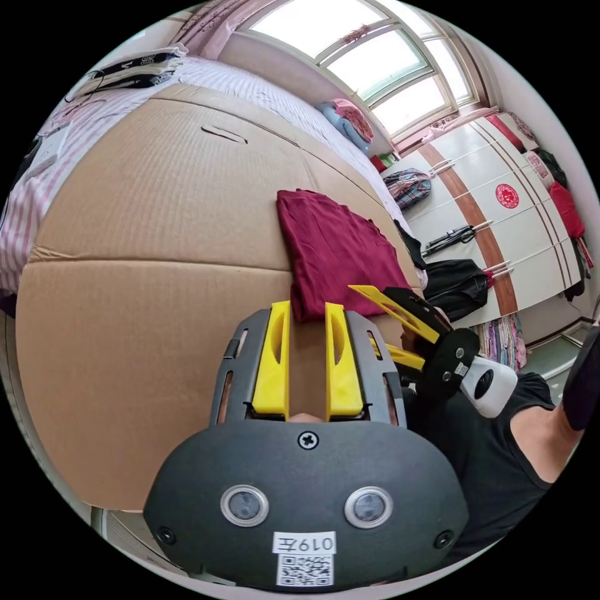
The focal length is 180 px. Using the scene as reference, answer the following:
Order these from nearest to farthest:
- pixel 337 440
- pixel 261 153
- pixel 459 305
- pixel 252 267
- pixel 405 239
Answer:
pixel 337 440 → pixel 252 267 → pixel 261 153 → pixel 405 239 → pixel 459 305

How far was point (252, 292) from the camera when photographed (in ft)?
1.252

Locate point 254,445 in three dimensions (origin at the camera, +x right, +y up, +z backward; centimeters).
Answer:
(-3.0, -8.5, -8.4)

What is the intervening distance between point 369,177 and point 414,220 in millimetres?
2236

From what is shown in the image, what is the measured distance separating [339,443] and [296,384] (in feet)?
1.094

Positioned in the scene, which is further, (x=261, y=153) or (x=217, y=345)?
(x=261, y=153)

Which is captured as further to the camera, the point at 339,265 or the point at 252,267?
the point at 339,265

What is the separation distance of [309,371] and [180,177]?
2.020 ft

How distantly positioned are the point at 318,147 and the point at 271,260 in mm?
1191

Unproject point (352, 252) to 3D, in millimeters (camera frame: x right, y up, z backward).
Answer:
(189, 205, -663)

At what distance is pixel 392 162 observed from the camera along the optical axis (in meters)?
3.448

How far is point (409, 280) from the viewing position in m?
1.122

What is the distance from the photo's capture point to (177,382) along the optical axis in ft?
0.768

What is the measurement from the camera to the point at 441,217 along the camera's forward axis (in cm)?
286.3

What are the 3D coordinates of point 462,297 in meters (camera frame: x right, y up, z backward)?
(3.032, 0.147, -2.545)

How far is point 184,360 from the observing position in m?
0.253

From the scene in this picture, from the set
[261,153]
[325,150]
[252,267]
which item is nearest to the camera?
[252,267]

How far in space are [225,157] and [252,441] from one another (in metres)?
0.709

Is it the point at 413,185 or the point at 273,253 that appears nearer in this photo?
the point at 273,253

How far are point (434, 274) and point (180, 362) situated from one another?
3.956 meters

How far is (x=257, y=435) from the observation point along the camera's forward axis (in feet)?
0.297

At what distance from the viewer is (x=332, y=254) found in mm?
583

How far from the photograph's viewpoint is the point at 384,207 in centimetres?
149.5
